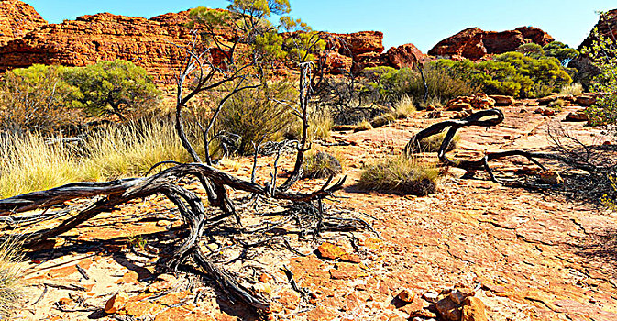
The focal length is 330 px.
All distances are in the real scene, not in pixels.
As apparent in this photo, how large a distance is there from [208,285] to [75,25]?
42417 millimetres

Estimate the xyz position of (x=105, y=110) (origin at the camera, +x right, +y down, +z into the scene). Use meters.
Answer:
(-6.05, -1.49, 9.98)

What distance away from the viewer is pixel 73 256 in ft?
7.38

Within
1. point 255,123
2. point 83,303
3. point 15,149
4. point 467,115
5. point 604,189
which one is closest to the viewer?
point 83,303

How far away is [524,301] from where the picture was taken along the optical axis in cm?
201

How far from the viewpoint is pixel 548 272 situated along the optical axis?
7.77 ft

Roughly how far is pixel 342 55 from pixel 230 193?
38886mm

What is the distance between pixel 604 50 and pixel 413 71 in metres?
12.3

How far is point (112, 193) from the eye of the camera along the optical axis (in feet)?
7.00

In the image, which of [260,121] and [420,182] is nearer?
[420,182]

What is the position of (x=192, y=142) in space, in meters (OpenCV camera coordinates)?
(-2.12, -0.33, 6.08)

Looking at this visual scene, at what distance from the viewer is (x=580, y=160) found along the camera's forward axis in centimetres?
481

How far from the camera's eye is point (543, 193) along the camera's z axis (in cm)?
413

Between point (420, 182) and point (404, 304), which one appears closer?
point (404, 304)

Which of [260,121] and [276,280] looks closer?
[276,280]

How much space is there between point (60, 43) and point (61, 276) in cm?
3773

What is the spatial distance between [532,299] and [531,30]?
231 ft

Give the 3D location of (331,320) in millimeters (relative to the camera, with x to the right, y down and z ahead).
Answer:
(125, 870, 1815)

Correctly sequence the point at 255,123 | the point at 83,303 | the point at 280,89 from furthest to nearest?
the point at 280,89 > the point at 255,123 > the point at 83,303

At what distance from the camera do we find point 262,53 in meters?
11.4

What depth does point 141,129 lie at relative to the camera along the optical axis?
7316 mm

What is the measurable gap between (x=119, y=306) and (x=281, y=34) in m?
14.8

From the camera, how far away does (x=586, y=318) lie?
185 centimetres
